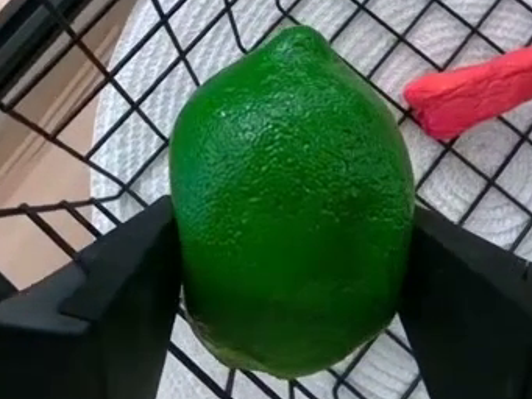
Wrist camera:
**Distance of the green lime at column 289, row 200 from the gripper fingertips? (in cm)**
3.0 cm

